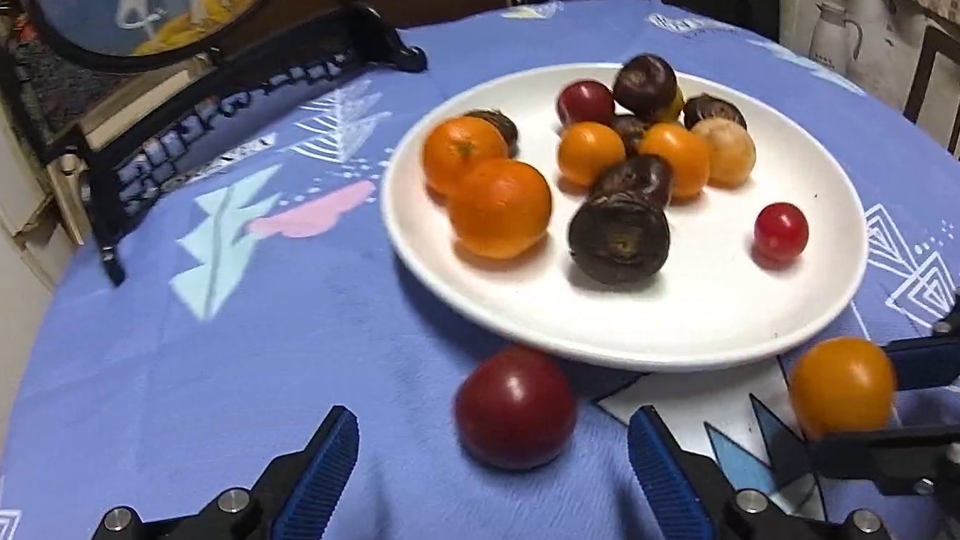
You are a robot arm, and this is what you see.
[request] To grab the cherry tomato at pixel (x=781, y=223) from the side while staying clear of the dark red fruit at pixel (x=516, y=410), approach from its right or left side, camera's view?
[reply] right
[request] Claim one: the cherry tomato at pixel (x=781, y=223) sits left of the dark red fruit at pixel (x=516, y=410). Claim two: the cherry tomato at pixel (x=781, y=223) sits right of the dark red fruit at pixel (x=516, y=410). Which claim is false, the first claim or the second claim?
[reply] the first claim
